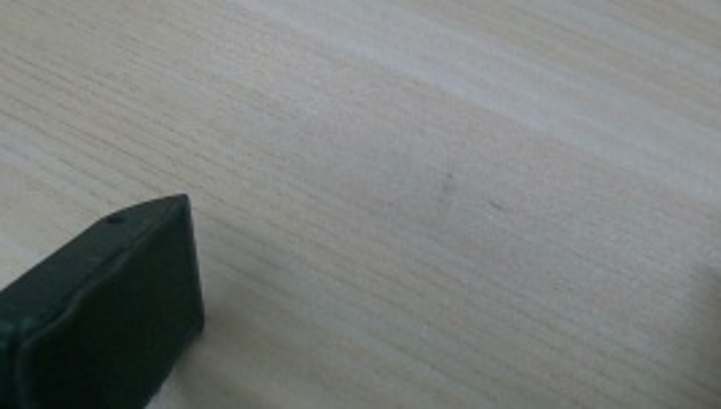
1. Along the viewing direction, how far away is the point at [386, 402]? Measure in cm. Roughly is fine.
approximately 10 cm
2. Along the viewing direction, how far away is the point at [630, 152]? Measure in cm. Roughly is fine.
approximately 11 cm
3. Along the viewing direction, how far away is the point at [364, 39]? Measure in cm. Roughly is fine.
approximately 13 cm
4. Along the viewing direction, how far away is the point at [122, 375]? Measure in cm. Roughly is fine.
approximately 7 cm
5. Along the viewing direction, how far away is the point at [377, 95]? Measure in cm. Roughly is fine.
approximately 13 cm
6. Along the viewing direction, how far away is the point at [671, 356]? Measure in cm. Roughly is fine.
approximately 10 cm
